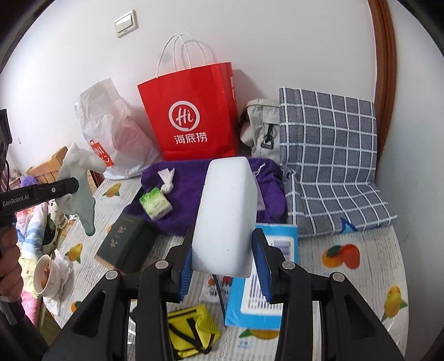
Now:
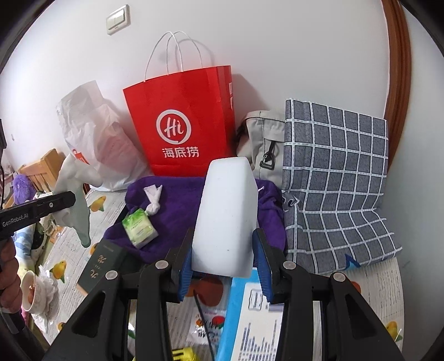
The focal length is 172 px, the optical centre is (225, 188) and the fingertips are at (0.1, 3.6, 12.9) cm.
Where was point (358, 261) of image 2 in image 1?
[353, 224]
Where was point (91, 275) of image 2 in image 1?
[111, 244]
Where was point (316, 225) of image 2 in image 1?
[313, 193]
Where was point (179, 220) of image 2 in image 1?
[192, 195]
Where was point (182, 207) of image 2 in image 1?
[193, 185]
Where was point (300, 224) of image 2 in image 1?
[298, 192]
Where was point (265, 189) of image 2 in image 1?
[266, 166]
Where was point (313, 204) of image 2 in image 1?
[309, 176]
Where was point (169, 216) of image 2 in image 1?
[182, 193]
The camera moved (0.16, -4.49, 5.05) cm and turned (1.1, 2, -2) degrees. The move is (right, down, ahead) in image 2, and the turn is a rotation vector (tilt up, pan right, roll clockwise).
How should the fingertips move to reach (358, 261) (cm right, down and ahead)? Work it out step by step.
Same point in image 1: (353, 224)
Lens distortion: too large to triangulate
Depth by eye ≈ 21.1 cm
Right of the camera ≈ 23.1 cm
Down from the camera ≈ 12.7 cm
From the fingertips = (right, down, depth) − fingertips = (23.1, 12.7, 21.1) − (0.1, 3.6, 12.9) = (23.0, 9.1, 8.2) cm
Would closing now pinch that exact spot? no
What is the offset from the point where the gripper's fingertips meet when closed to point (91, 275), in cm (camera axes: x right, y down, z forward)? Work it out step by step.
Same point in image 1: (111, 244)
Lens distortion: too large to triangulate
Depth by eye ≈ 19.6 cm
Right of the camera ≈ -22.9 cm
Down from the camera ≈ 14.7 cm
From the fingertips = (right, down, depth) − fingertips = (-22.9, 14.7, 19.6) − (0.1, 3.6, 12.9) = (-23.0, 11.1, 6.7) cm
Would closing now pinch that exact spot? no
